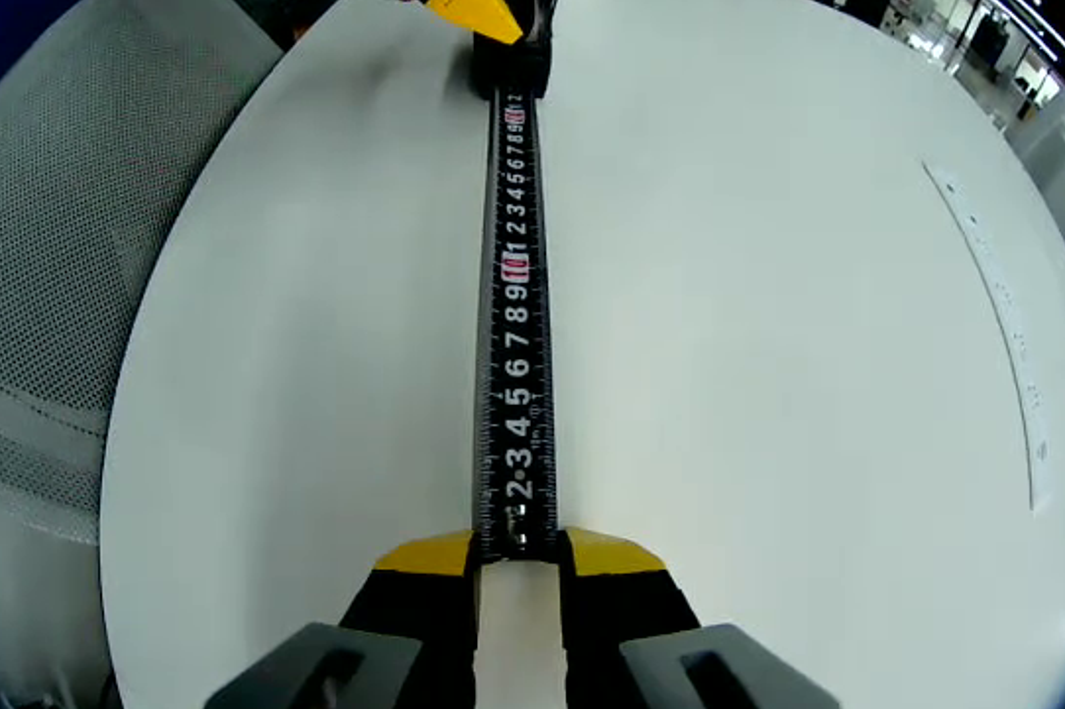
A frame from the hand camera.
Confirm or deny: the tape measure is wider than 10 millimeters. Answer in JSON.
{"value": true}
Work out how far the tape measure is from the camera's viewpoint. (in mm) Answer in JSON.
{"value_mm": 110}
